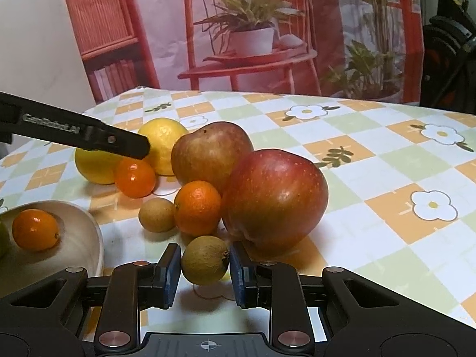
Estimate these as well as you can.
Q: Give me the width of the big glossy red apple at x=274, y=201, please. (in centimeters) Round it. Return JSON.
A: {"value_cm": 6}
